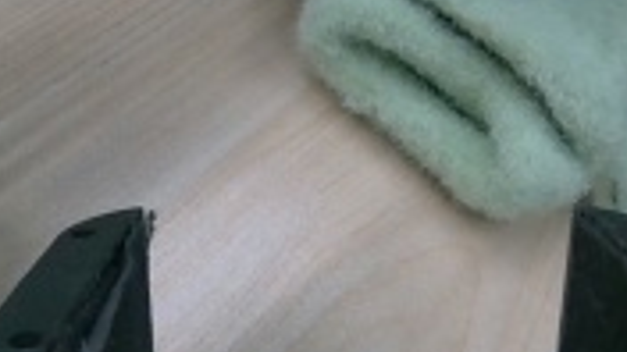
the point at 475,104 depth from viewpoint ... 0.150 meters
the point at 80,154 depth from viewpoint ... 0.144 meters
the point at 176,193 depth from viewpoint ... 0.144 meters
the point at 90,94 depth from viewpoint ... 0.151 meters
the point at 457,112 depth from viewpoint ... 0.155 meters
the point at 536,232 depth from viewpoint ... 0.159 meters
